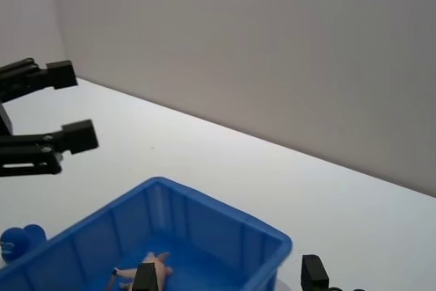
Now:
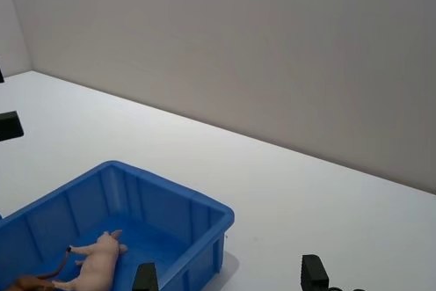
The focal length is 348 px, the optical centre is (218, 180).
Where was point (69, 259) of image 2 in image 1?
[114, 283]
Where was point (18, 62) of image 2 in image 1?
hidden
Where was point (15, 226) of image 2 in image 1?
[61, 246]
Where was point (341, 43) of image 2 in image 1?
[404, 54]
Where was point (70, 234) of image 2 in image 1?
[114, 253]
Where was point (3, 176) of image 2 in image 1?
[44, 185]
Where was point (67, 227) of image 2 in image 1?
[111, 246]
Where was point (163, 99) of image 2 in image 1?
[203, 108]
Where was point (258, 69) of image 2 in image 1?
[308, 80]
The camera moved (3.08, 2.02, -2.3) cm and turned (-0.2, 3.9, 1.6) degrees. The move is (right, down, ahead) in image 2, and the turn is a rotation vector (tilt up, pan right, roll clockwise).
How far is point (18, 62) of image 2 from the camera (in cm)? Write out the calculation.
Match in image 1: hidden, so can't triangulate
Estimated depth ≈ 85.8 cm
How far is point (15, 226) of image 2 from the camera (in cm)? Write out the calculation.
Match in image 1: (61, 246)
Lens distortion: small
Without the rotation = (61, 246) rotated by (0.2, -3.9, -1.6) degrees = (34, 252)
Disparity in y = 252 - 226 = 26 px
Pixels from centre = 252 - 180 = 72 px
Depth = (focal length * move down - pixels from centre * move ahead) / disparity = (348 * 2.02 - 72 * (-2.3)) / 26 = (702.96 - (-165.6)) / 26 = 868.56 / 26 = 33.4 cm
